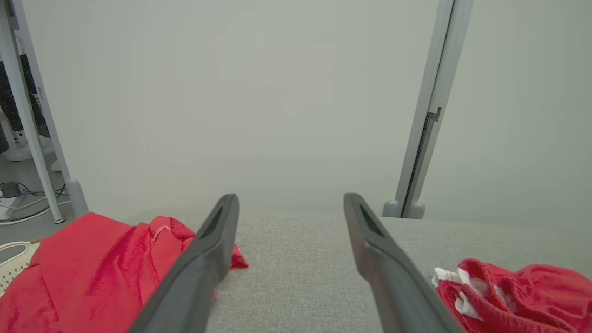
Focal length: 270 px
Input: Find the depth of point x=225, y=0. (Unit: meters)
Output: 0.601
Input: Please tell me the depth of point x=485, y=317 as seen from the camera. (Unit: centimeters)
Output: 21.4
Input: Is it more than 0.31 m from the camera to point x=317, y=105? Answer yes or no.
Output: Yes.
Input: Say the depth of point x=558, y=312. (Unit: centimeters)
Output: 20.4
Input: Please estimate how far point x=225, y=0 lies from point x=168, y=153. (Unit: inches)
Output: 16.1
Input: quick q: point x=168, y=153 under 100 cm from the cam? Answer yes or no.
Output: Yes.
